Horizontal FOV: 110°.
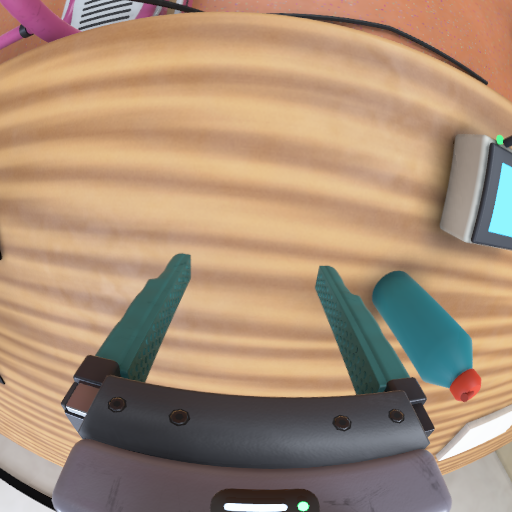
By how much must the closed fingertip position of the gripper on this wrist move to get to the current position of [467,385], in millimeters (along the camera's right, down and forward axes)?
(167, 92, -24)

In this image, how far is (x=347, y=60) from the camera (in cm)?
20.6

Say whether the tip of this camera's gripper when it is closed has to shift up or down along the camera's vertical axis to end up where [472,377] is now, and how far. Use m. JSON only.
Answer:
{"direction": "down", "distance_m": 0.086}

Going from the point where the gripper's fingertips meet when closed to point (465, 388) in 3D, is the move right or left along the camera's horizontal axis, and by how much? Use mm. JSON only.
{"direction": "right", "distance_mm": 166}

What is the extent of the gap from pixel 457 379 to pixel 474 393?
0.02m

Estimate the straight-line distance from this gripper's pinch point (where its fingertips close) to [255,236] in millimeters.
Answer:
114

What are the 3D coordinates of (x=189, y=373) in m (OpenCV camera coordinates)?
(-0.098, 0.173, 0.356)

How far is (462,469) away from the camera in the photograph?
1385 millimetres

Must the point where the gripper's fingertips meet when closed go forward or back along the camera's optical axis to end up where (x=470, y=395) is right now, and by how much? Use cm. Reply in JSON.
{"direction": "back", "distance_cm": 2.8}

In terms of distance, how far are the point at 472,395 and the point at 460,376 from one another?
0.069 ft

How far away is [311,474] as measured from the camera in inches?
1.51

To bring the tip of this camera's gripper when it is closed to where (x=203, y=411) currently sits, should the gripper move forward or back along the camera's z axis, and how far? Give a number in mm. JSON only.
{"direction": "back", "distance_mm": 116}

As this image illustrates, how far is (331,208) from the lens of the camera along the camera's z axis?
10.47 inches

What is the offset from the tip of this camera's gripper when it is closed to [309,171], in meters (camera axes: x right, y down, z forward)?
(0.054, -0.094, 0.084)

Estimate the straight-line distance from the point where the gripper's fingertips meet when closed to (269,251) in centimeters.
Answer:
11.8

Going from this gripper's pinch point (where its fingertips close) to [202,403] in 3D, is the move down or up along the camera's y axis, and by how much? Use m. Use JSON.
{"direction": "down", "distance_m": 0.024}

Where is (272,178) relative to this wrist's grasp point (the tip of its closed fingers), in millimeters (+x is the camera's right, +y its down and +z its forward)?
(17, -87, 87)

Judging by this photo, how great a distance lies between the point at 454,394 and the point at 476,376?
23 millimetres

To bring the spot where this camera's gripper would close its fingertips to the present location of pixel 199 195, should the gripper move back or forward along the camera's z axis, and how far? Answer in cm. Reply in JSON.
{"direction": "forward", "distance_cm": 9.3}

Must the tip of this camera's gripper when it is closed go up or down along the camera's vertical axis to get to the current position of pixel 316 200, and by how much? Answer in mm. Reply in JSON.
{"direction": "up", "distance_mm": 67}
